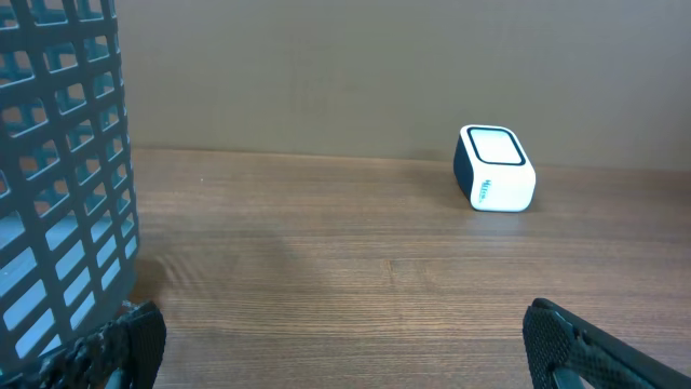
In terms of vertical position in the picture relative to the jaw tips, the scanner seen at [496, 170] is further up.
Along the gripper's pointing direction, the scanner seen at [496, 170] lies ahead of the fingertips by 37 centimeters.
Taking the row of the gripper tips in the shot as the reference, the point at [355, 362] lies below it.
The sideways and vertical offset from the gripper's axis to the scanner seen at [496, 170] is 20 centimeters to the right and 10 centimeters down.
